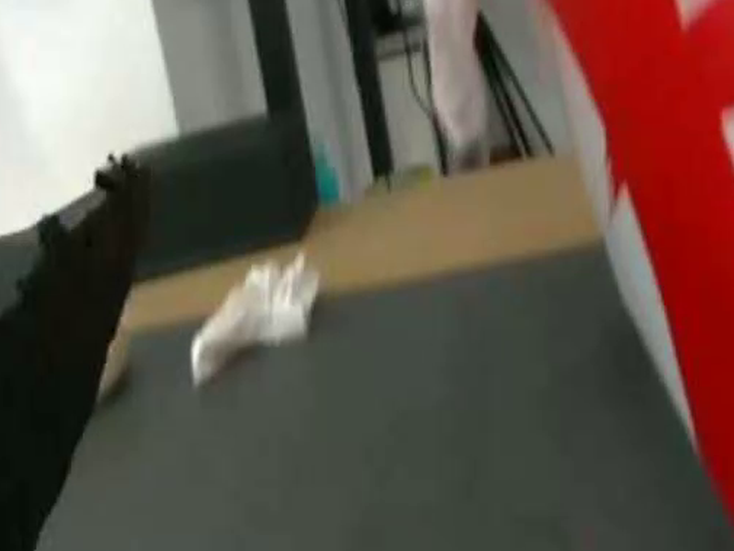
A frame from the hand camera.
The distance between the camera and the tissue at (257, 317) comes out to 517 millimeters.
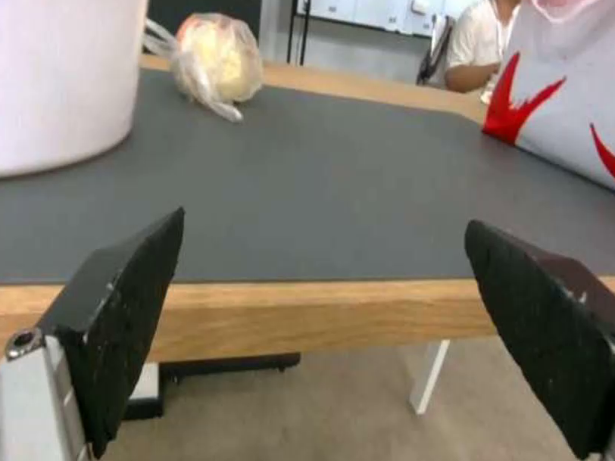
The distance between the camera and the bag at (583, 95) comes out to 395 millimeters.
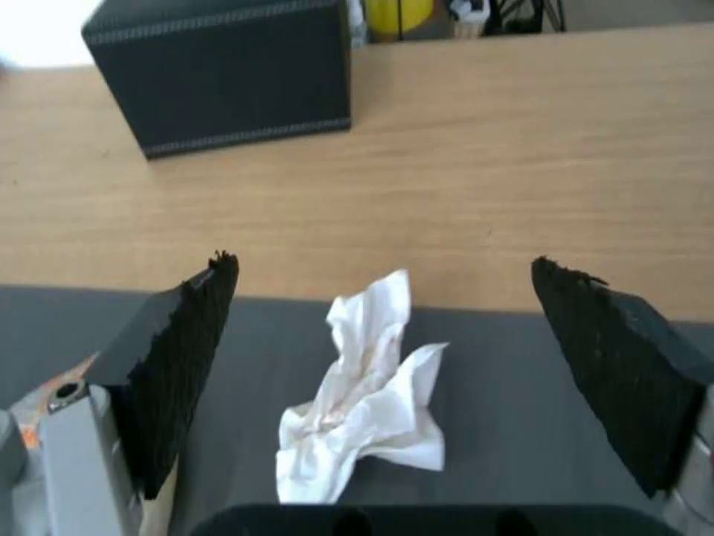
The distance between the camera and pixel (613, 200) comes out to 264 millimeters.
